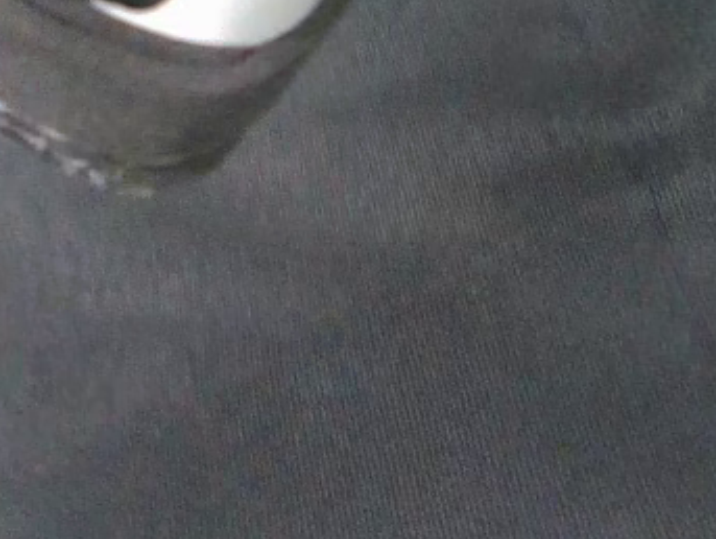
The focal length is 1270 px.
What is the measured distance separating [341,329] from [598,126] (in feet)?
0.15

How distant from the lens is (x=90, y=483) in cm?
16.1

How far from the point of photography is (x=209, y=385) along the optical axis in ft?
0.54

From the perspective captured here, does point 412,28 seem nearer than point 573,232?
No

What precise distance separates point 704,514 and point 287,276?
62mm

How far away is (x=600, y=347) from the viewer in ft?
0.51

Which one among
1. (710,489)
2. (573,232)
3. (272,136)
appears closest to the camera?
(710,489)

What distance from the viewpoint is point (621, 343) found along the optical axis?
155 millimetres

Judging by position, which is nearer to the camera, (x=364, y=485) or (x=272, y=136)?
(x=364, y=485)

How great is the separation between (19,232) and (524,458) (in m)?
0.08

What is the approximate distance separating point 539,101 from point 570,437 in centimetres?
5.2

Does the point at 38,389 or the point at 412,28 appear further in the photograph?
the point at 412,28

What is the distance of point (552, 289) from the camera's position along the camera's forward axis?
0.16m

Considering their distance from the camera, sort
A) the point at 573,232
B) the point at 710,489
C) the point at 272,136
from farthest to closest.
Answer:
the point at 272,136 → the point at 573,232 → the point at 710,489

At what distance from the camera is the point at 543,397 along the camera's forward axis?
0.502 feet

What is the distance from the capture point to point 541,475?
148mm

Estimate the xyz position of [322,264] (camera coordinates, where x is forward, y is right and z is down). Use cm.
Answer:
(17.2, -0.5, -0.1)

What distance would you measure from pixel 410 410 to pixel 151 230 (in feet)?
0.16

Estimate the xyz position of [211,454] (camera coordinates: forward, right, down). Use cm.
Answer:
(16.0, -1.8, 2.3)

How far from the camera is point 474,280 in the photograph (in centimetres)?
16.4

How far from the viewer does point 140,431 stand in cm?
16.4

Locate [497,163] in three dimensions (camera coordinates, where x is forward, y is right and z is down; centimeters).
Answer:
(17.4, 1.9, -1.5)
